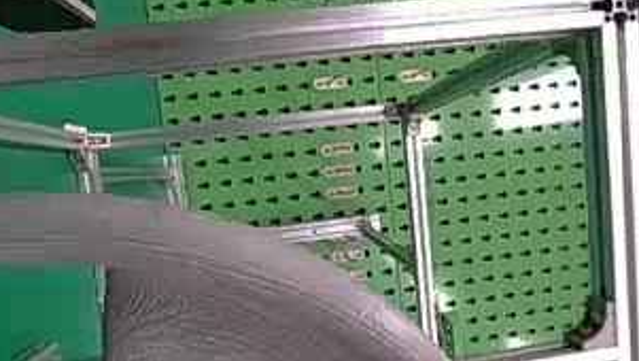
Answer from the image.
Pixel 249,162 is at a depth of 40.9 in.
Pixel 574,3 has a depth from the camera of 9.2 in.
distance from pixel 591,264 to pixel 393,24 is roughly 6.9 in
